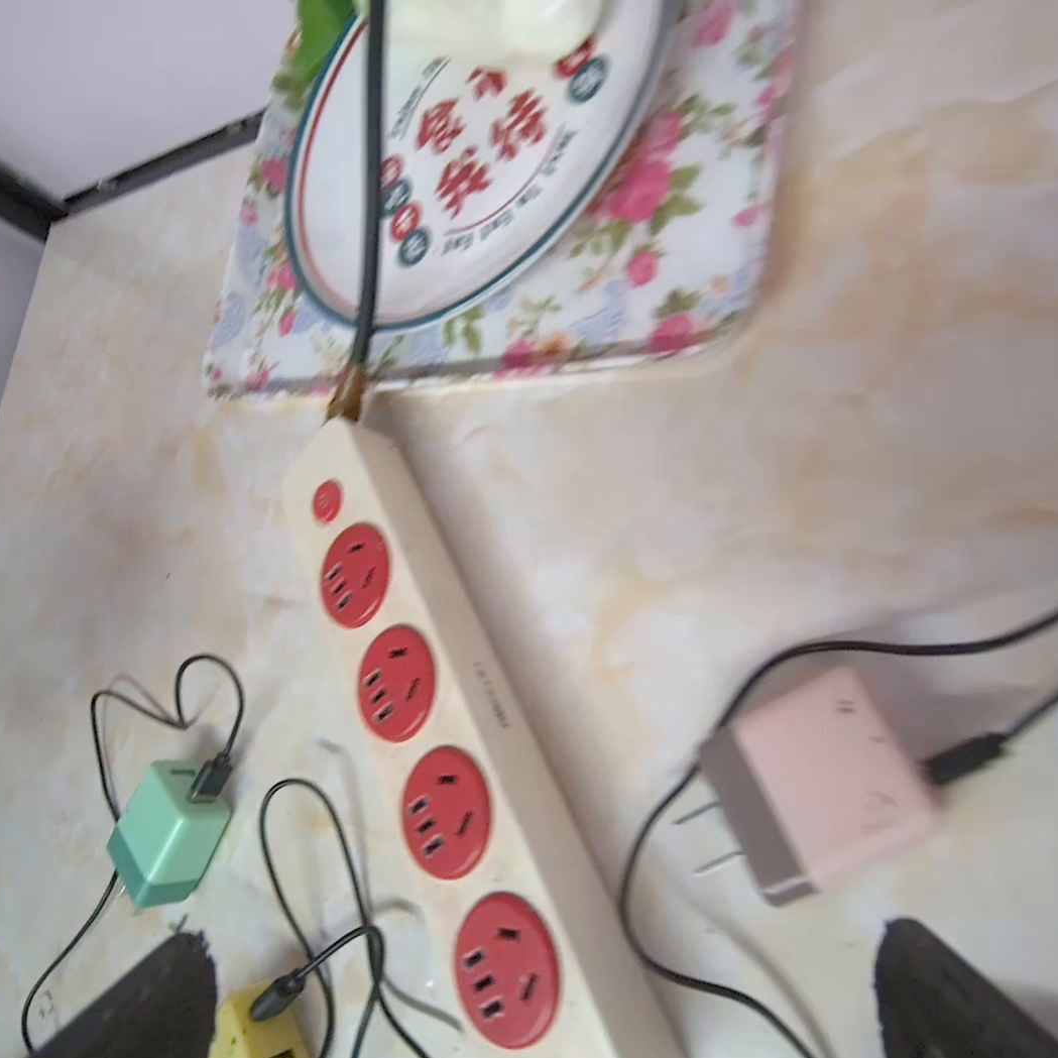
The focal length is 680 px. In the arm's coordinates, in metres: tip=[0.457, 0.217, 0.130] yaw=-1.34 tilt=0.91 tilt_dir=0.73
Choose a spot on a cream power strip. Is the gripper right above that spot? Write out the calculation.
Cream power strip: pixel (503, 776)
Where the gripper would land: (765, 892)
Error right in the picture ≈ -0.068 m
Error up in the picture ≈ 0.028 m
Picture right, in the arm's axes = (cos(yaw), sin(yaw)) = (cos(-1.34), sin(-1.34)) = (0.229, -0.973)
Picture up, in the arm's axes = (-sin(yaw), cos(yaw)) = (0.973, 0.229)
Move = error right * picture right + error up * picture up = -0.068 * (0.229, -0.973) + 0.028 * (0.973, 0.229) = (0.012, 0.073) m
Goal = tip + move = (0.457, 0.217) + (0.012, 0.073) = (0.469, 0.290) m
Length of the move = sqrt(0.012^2 + 0.073^2) = 0.074 m
Lined up (within 0.02 m)? 0.074 >= 0.02, so no
